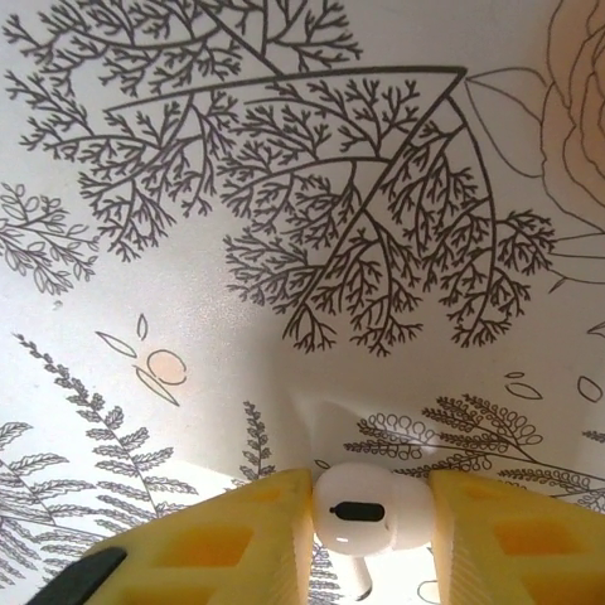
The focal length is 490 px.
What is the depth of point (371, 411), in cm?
8.6
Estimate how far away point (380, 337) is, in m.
0.080
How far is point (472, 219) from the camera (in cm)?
7.0
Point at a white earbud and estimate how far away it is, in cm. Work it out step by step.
Location: (369, 509)
Edge pixels: (327, 550), (410, 477)
Span in pixels = sqrt((410 - 327)^2 + (550 - 477)^2) = 111 px
Real span: about 2.0 cm
Depth = focal length * real span / span in pixels = 490 * 2.0 / 111 = 8.8 cm
